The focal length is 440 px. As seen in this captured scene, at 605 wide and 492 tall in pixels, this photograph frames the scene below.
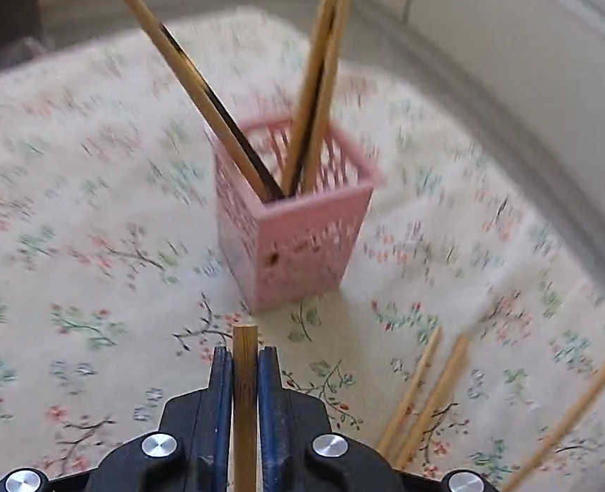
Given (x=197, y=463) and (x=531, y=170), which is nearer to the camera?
(x=197, y=463)

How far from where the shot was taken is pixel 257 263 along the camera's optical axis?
0.255m

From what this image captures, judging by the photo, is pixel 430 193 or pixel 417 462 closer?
pixel 417 462

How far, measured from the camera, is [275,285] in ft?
0.925

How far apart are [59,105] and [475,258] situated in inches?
16.44

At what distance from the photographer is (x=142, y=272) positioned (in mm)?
290

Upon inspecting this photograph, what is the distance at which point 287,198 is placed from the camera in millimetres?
274

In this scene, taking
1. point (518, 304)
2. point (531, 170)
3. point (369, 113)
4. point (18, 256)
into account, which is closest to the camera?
point (18, 256)

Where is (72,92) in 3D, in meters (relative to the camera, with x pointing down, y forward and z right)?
(-0.163, 0.391, -0.235)

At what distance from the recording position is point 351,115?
0.438 meters

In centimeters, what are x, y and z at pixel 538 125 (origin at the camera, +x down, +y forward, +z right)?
(-25.2, 80.7, 50.7)

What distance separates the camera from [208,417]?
0.282 ft

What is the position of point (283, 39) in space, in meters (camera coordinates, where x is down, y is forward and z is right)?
(-0.260, 0.509, -0.018)

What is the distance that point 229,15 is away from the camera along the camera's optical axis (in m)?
0.531

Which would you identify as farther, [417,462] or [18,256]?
[18,256]

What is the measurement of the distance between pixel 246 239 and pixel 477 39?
0.891 meters

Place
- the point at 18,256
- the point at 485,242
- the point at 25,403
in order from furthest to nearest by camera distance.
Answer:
the point at 485,242 > the point at 18,256 > the point at 25,403

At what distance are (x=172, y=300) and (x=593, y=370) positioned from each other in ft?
1.118

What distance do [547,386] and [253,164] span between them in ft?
0.882

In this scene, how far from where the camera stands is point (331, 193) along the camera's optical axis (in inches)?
9.43

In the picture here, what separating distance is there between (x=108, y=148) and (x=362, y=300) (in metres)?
0.250

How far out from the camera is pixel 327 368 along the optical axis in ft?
0.889

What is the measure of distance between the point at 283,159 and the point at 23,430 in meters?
0.241
